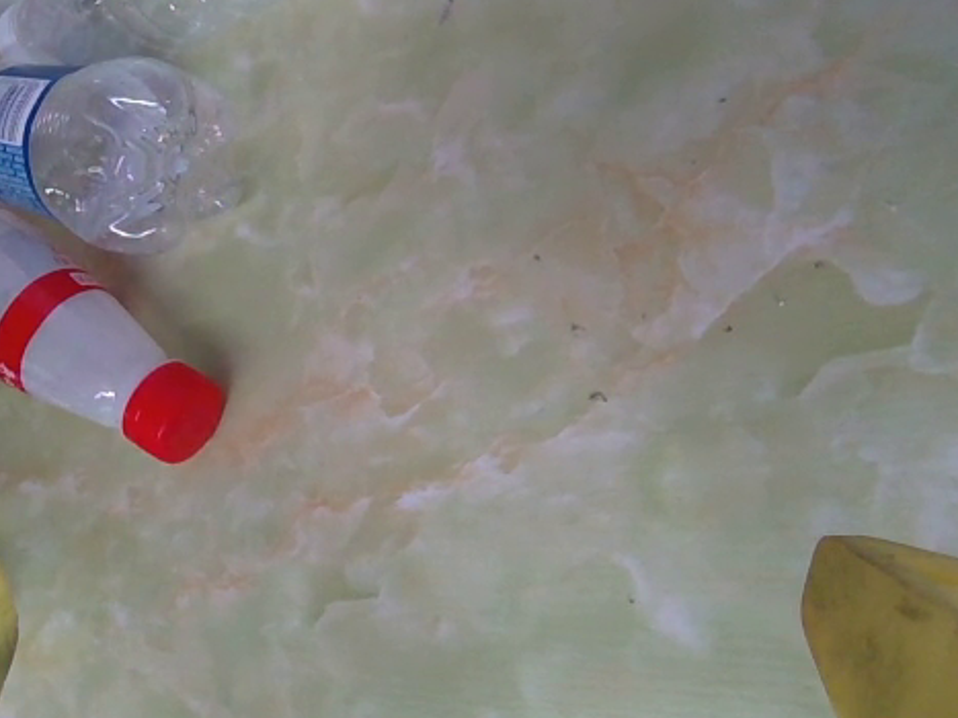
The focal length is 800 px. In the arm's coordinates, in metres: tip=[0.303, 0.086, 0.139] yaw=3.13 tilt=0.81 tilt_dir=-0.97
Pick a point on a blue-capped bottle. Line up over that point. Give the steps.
Blue-capped bottle: at (109, 148)
Spot straight below the gripper: (666, 501)
Error right in the image ~ -0.145 m
Error up in the image ~ 0.106 m
Image right, in the arm's axes = (cos(yaw), sin(yaw)) = (cos(3.13), sin(3.13)) = (-1.000, 0.012)
Image up, in the arm's axes = (-sin(yaw), cos(yaw)) = (-0.012, -1.000)
Move = error right * image right + error up * image up = -0.145 * (-1.000, 0.012) + 0.106 * (-0.012, -1.000) = (0.144, -0.108) m
New position = tip + move = (0.303, 0.086) + (0.144, -0.108) = (0.447, -0.022) m
Length of the move = sqrt(0.144**2 + (-0.108)**2) = 0.180 m
Lined up already (within 0.02 m)? 0.180 >= 0.02, so no
